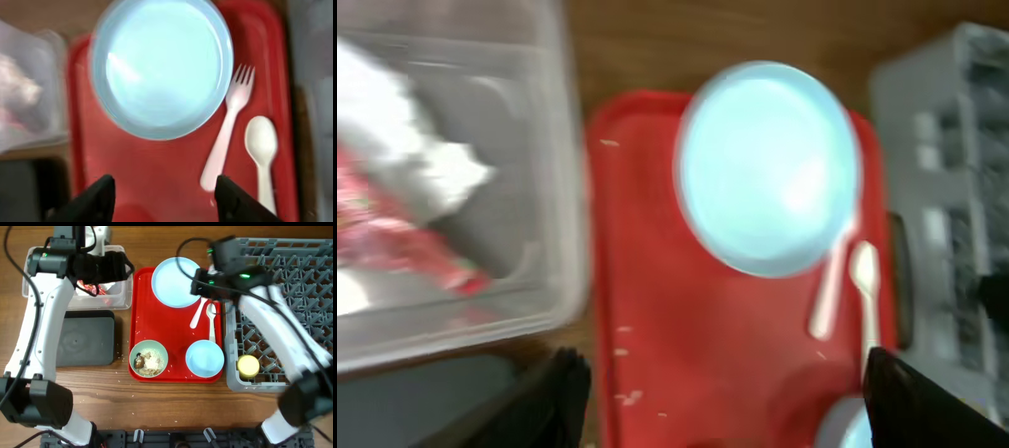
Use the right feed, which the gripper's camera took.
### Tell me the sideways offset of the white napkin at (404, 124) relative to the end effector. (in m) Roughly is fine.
left 0.19m

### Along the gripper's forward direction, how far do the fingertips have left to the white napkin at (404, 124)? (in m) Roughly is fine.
0.17m

